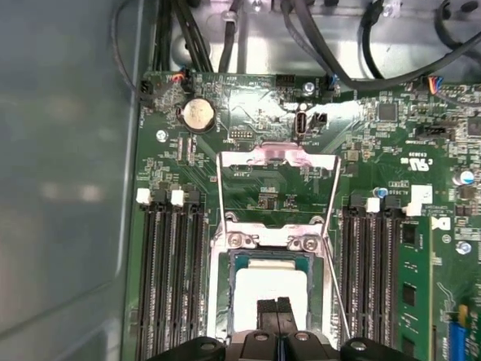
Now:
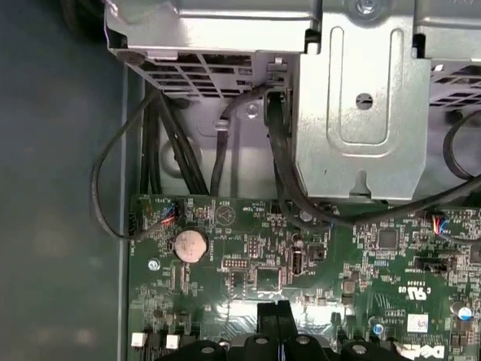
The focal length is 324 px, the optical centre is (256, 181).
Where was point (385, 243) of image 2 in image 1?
[385, 115]
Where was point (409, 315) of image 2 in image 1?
[413, 186]
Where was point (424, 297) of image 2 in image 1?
[426, 168]
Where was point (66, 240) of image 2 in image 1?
[86, 47]
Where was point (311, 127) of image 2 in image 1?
out of view
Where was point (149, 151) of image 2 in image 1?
[161, 40]
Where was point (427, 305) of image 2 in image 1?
[430, 177]
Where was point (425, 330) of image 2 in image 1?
[429, 201]
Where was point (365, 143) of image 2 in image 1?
out of view
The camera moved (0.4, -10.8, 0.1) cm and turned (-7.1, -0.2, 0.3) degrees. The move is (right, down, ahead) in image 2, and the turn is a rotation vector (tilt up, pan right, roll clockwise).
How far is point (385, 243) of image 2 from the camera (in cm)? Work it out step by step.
In image 1: (385, 115)
Lens distortion: small
Corrected for the turn = (385, 115) rotated by (7.1, 0.2, -0.3) degrees = (390, 71)
Shift in y = 71 - 243 = -172 px
Pixels from centre = 71 - 181 = -110 px
Depth = (focal length * move down - pixels from centre * move ahead) / shift = (324 * (-10.8) - (-110) * 0.1) / (-172) = (-3499.2 - (-11)) / (-172) = -3488.2 / (-172) = 20.3 cm
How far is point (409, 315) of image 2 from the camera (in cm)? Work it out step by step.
In image 1: (413, 186)
Lens distortion: small
Corrected for the turn = (413, 186) rotated by (7.1, 0.2, -0.3) degrees = (415, 145)
Shift in y = 145 - 315 = -170 px
Pixels from centre = 145 - 181 = -36 px
Depth = (focal length * move down - pixels from centre * move ahead) / shift = (324 * (-10.8) - (-36) * 0.1) / (-170) = (-3499.2 - (-3.6)) / (-170) = -3495.6 / (-170) = 20.6 cm
